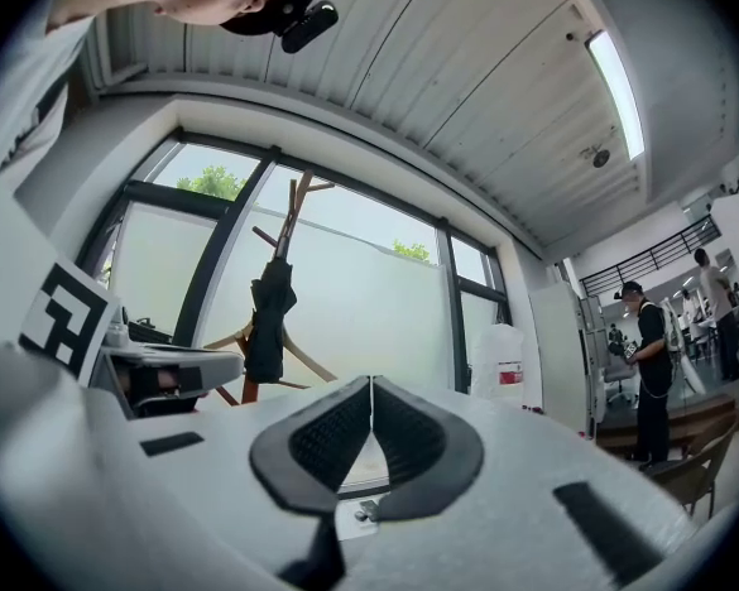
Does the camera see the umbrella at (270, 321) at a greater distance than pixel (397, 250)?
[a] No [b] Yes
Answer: [a] No
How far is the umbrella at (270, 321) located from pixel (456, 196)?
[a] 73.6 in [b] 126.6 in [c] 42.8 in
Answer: [a] 73.6 in
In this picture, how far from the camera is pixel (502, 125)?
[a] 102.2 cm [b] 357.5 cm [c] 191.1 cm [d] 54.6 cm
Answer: [a] 102.2 cm
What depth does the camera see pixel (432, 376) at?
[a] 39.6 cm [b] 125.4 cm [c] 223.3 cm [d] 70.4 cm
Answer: [b] 125.4 cm
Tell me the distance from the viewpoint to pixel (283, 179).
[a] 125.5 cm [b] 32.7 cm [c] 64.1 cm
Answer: [a] 125.5 cm
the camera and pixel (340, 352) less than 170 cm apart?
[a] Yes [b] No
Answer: [a] Yes
